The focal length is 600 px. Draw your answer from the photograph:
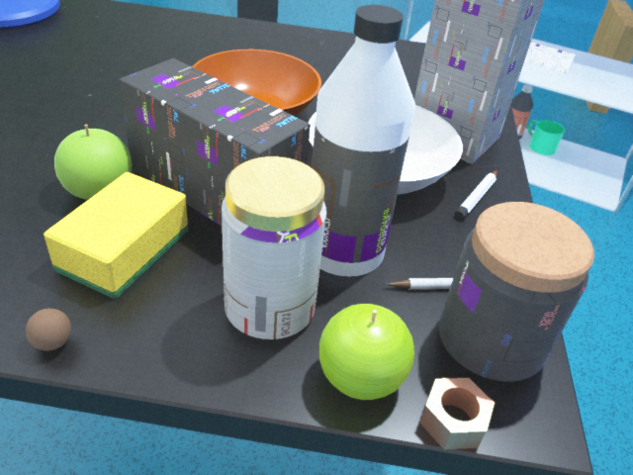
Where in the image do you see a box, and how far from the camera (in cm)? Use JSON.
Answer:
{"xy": [201, 132], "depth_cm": 46.9}

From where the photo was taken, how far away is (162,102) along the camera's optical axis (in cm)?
48.2

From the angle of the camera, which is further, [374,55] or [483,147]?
[483,147]

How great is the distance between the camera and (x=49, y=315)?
0.395 m

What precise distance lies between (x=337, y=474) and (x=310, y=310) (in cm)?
73.6

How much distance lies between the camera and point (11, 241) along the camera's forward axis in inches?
18.99

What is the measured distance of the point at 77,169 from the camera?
490 mm

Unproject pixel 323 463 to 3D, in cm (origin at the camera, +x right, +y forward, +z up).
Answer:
(1.3, 107.5, -40.5)

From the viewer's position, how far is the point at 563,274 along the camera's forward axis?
1.153 feet

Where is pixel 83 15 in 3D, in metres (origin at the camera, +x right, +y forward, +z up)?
(-0.320, 0.825, 0.306)

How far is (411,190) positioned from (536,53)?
4.481 feet

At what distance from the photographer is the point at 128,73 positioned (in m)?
0.710

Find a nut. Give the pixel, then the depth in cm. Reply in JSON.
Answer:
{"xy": [463, 400], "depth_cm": 39.3}

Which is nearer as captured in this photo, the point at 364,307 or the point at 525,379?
the point at 364,307

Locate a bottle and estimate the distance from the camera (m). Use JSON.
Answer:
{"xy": [362, 143], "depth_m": 0.401}

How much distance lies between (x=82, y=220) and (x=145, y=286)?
68mm

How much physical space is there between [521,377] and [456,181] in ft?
0.788

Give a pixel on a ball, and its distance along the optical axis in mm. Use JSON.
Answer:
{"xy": [47, 330], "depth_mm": 390}

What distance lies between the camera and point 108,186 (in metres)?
0.483

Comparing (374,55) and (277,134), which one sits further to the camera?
(277,134)

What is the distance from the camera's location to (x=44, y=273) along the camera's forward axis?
45.9cm
